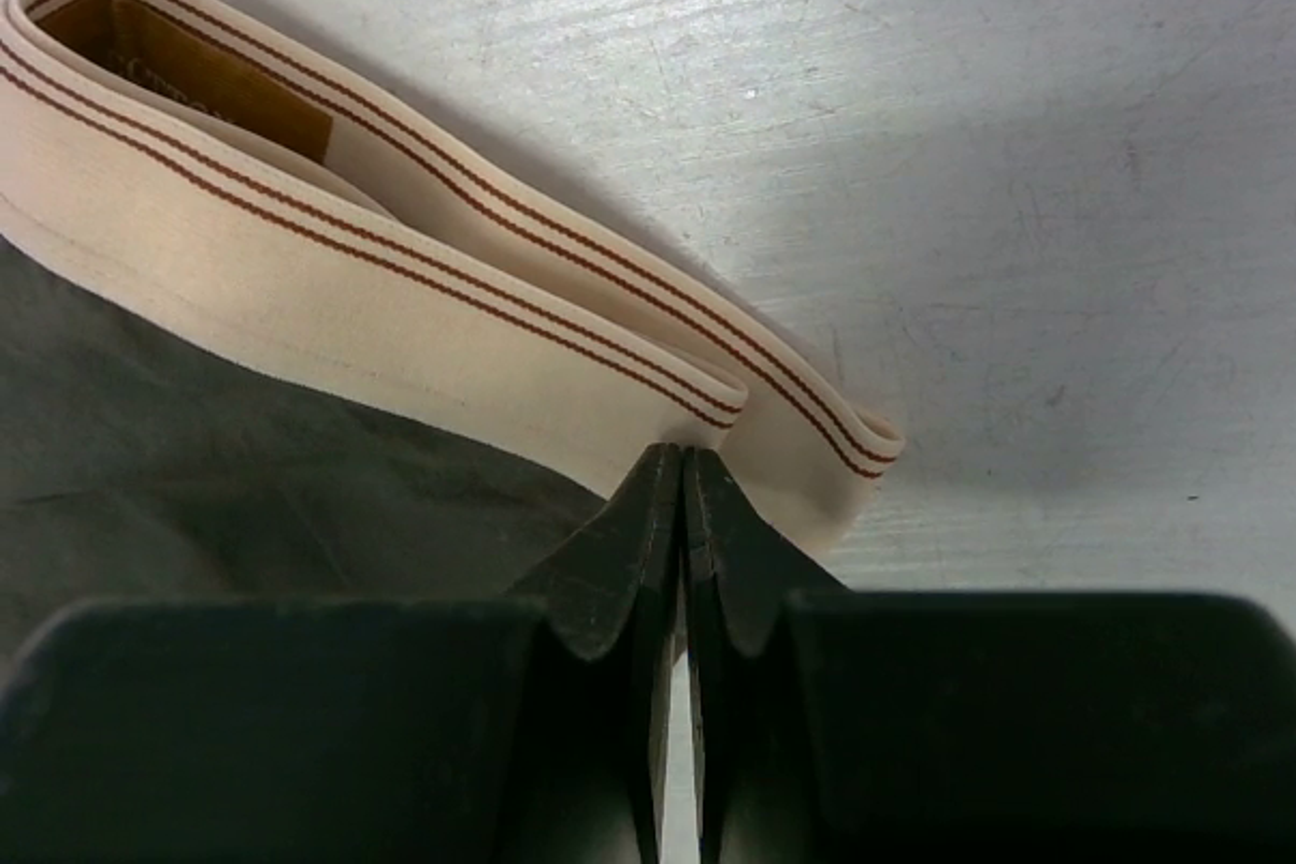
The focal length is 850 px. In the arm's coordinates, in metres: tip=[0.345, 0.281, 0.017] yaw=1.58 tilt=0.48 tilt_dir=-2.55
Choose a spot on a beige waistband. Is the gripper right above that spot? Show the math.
Beige waistband: pixel (211, 177)
Where the gripper would land: (683, 420)
Gap right in the picture ≈ -0.069 m
Gap up in the picture ≈ 0.049 m
Picture right, in the arm's axes = (cos(yaw), sin(yaw)) = (cos(1.58), sin(1.58)) = (-0.009, 1.000)
Picture up, in the arm's axes = (-sin(yaw), cos(yaw)) = (-1.000, -0.009)
Move = gap right · picture right + gap up · picture up = -0.069 · (-0.009, 1.000) + 0.049 · (-1.000, -0.009) = (-0.048, -0.069) m
Goal = tip + move = (0.345, 0.281) + (-0.048, -0.069) = (0.297, 0.212) m
Length of the move = √((-0.048)² + (-0.069)²) = 0.084 m
Lined up (within 0.02 m)? 0.084 ≥ 0.02, so no
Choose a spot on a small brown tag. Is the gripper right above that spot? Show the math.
Small brown tag: pixel (112, 31)
Where the gripper would land: (683, 420)
Gap right in the picture ≈ -0.093 m
Gap up in the picture ≈ 0.068 m
Picture right, in the arm's axes = (cos(yaw), sin(yaw)) = (cos(1.58), sin(1.58)) = (-0.009, 1.000)
Picture up, in the arm's axes = (-sin(yaw), cos(yaw)) = (-1.000, -0.009)
Move = gap right · picture right + gap up · picture up = -0.093 · (-0.009, 1.000) + 0.068 · (-1.000, -0.009) = (-0.067, -0.094) m
Goal = tip + move = (0.345, 0.281) + (-0.067, -0.094) = (0.278, 0.187) m
Length of the move = √((-0.067)² + (-0.094)²) = 0.115 m
Lined up (within 0.02 m)? 0.115 ≥ 0.02, so no
